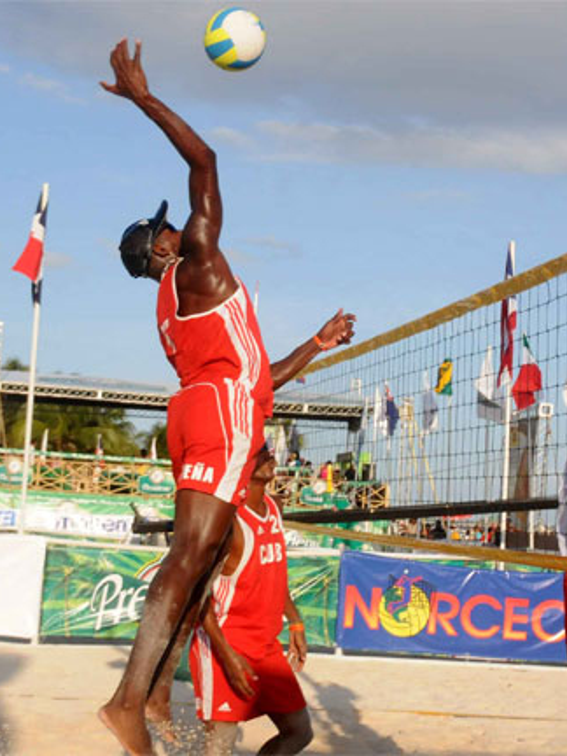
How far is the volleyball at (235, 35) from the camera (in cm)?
438.7
